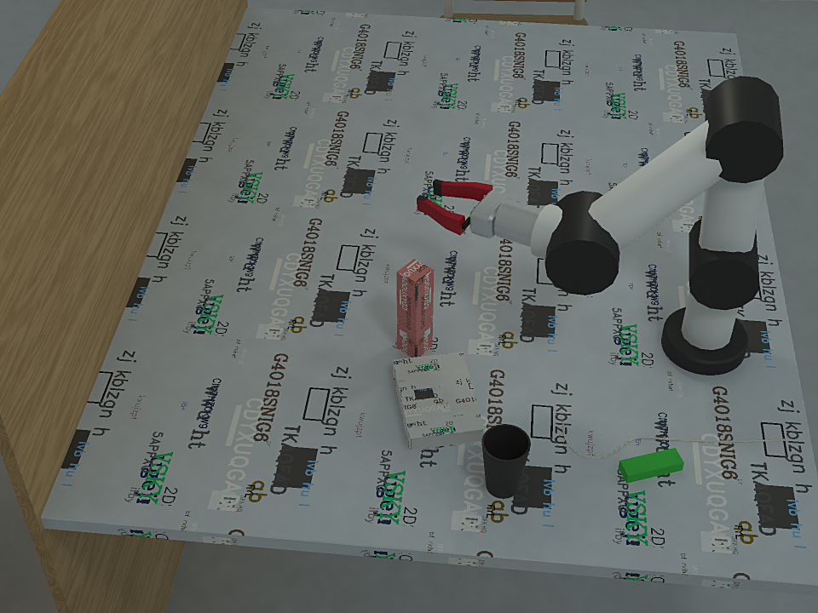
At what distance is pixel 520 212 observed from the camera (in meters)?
1.841

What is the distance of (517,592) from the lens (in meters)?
2.599

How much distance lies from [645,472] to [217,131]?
3.980 ft

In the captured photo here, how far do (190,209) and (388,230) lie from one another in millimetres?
396

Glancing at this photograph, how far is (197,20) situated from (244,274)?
2.029 feet

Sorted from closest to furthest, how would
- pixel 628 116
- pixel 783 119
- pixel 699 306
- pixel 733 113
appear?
pixel 733 113
pixel 699 306
pixel 628 116
pixel 783 119

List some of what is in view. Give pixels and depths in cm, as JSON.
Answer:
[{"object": "book", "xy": [437, 401], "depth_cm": 193.1}, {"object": "block", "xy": [651, 465], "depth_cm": 185.2}]

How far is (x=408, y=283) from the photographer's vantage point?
6.348 feet

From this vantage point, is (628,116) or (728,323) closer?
(728,323)

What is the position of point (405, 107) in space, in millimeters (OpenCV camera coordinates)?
(-8, -434, 2603)

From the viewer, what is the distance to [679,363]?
6.631 feet

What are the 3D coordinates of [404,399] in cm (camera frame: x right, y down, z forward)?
(-0.8, 15.1, 193.4)

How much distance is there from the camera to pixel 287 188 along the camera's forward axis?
7.850 feet

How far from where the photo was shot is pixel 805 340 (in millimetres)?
3167

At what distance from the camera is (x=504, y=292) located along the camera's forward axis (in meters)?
2.168

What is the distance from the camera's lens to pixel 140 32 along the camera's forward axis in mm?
2111

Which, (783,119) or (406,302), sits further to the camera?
(783,119)

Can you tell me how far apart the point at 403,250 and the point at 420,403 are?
0.420 m
